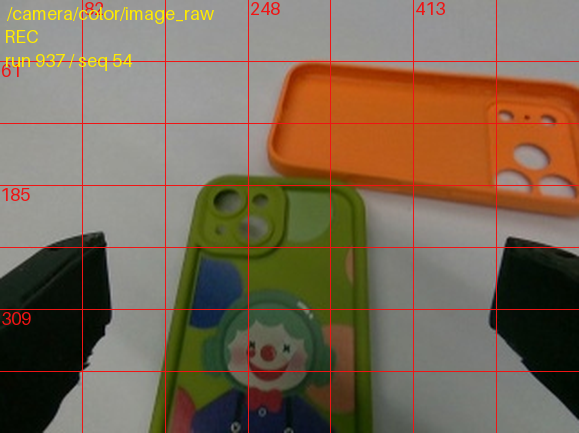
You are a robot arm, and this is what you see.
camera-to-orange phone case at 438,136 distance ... 8.1 inches
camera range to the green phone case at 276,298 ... 6.1 inches
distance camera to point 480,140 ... 8.0 inches
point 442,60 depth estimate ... 9.2 inches
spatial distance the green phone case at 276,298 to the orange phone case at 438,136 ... 4.7 inches
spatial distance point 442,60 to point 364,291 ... 6.1 inches
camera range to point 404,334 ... 6.3 inches
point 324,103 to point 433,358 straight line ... 5.4 inches
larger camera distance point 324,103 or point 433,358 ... Point 324,103
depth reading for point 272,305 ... 6.0 inches
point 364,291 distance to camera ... 6.1 inches
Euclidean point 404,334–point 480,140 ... 4.3 inches
